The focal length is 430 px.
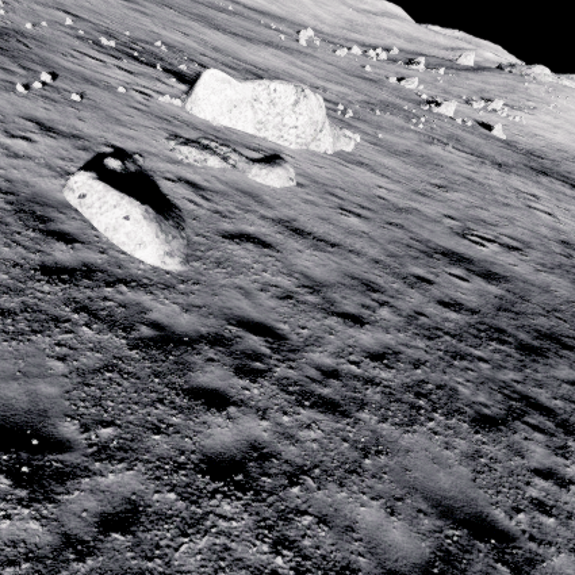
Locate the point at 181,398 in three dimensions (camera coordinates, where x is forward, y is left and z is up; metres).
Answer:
(5.61, 1.41, -1.47)

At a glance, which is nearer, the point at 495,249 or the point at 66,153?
the point at 66,153

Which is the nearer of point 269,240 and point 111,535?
point 111,535

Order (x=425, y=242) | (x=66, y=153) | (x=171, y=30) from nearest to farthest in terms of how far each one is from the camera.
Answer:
(x=66, y=153)
(x=425, y=242)
(x=171, y=30)

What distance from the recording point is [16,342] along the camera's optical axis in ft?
17.0

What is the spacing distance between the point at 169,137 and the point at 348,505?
38.0 ft

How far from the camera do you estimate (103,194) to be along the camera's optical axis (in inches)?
319

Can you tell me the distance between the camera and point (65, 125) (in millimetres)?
11012

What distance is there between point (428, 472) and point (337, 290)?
4.36 meters

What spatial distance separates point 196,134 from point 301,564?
1320cm

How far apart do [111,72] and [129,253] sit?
40.5 ft

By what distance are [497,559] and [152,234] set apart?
7069 mm

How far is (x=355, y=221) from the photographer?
1398cm

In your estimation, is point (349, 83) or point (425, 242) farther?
point (349, 83)

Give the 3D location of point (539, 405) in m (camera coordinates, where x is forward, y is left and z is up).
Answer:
(9.37, -4.98, -2.36)

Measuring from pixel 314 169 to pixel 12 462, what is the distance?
14622 millimetres

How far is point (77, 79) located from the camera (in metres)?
14.2

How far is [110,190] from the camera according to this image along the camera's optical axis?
26.7 ft

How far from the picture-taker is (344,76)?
44665 millimetres

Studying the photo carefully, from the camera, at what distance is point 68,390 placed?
196 inches

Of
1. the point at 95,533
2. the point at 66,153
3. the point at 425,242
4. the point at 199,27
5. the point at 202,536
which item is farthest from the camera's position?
the point at 199,27

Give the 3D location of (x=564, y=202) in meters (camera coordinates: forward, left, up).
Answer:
(30.50, -17.82, 5.57)

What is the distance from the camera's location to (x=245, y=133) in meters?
16.9
